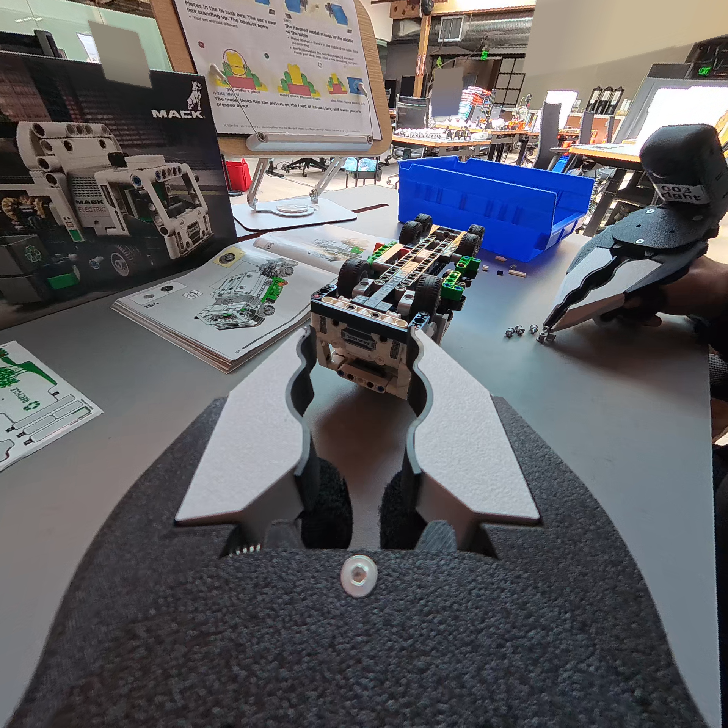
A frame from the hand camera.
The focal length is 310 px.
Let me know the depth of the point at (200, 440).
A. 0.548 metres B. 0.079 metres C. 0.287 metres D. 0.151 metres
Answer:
B.
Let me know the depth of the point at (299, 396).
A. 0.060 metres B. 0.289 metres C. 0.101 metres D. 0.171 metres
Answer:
C.
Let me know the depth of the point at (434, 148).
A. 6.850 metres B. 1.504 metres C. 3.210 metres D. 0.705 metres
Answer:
C.
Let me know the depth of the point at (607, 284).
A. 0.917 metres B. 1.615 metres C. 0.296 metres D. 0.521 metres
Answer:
C.
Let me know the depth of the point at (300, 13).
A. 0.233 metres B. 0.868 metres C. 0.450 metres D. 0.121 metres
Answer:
C.
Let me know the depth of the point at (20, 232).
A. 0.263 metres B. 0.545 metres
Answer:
A.
